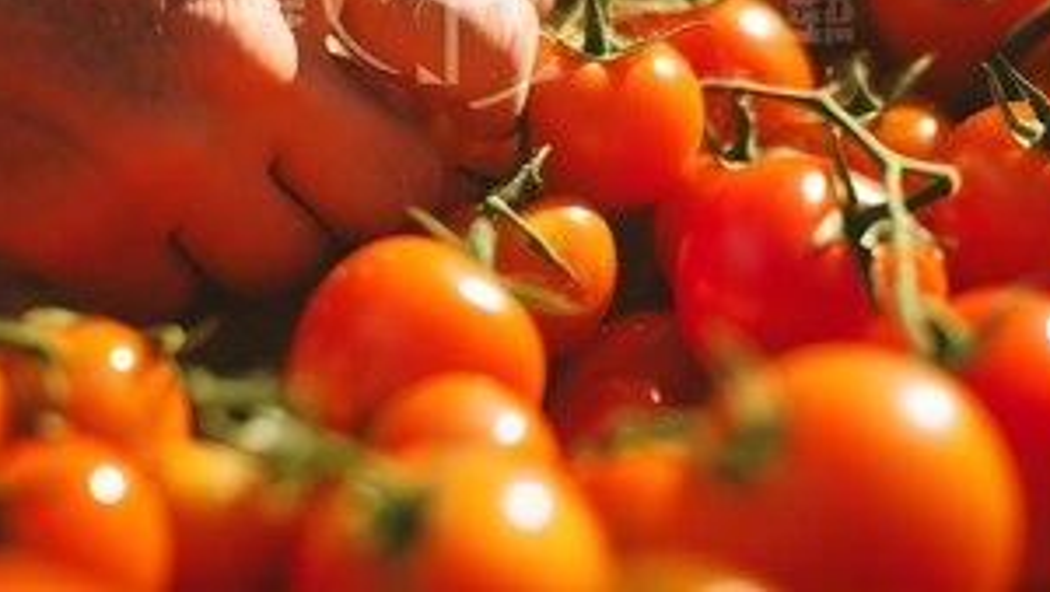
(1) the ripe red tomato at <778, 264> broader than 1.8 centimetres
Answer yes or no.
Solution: Yes
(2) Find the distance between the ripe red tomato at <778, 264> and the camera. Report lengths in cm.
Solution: Looks like 37.6 centimetres.
